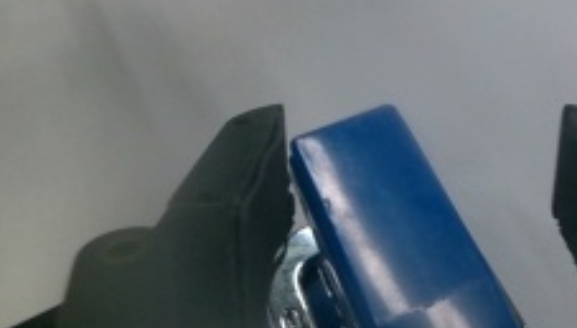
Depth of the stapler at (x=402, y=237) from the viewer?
9.6 cm

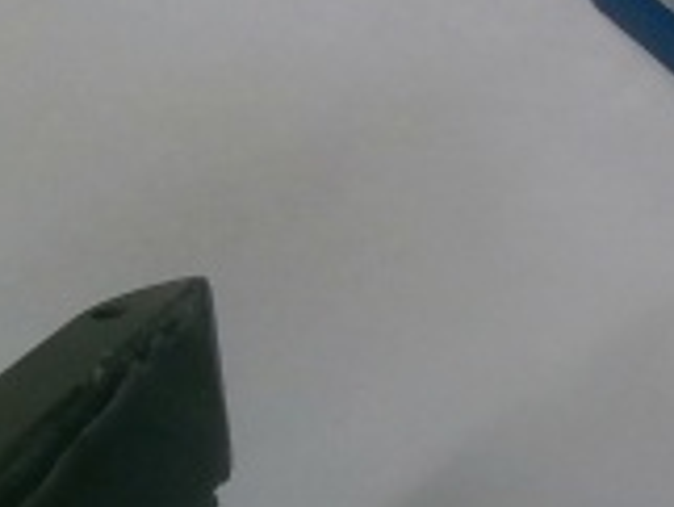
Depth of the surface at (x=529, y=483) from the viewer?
14.4 cm

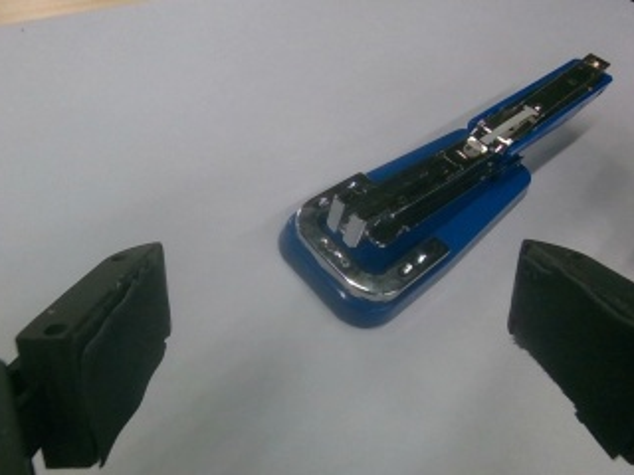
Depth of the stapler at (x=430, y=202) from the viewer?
17.7 cm

